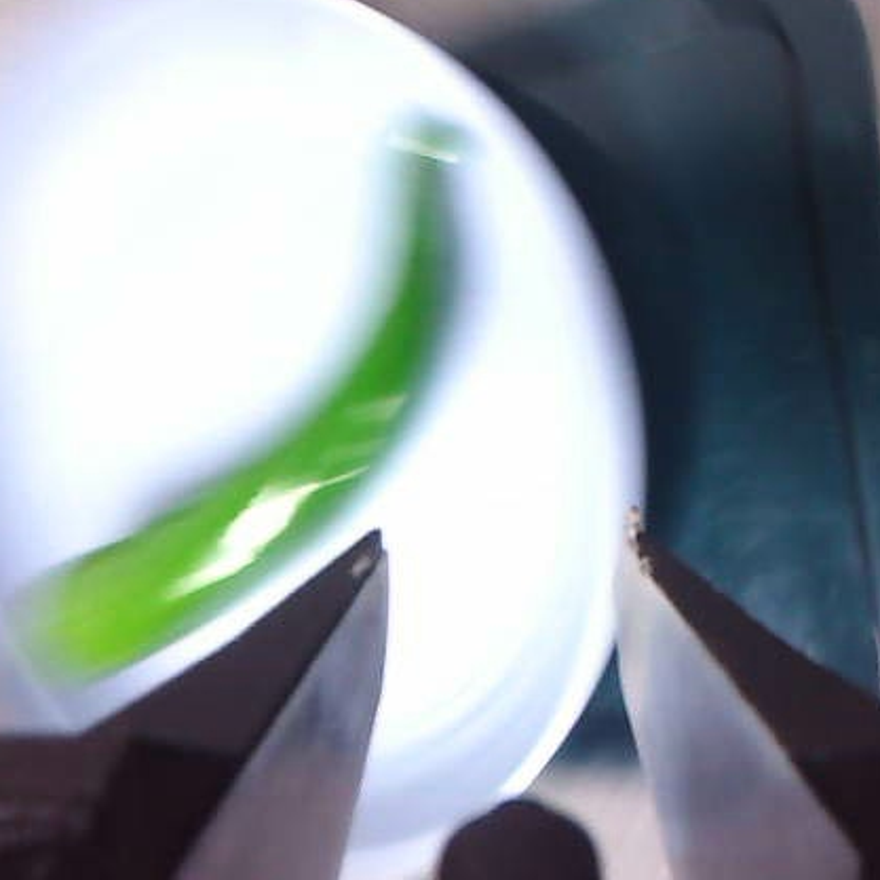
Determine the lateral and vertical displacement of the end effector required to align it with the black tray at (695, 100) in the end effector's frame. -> You'd move 3.6 centimetres right and 5.4 centimetres up.
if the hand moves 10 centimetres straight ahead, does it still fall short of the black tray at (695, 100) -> No
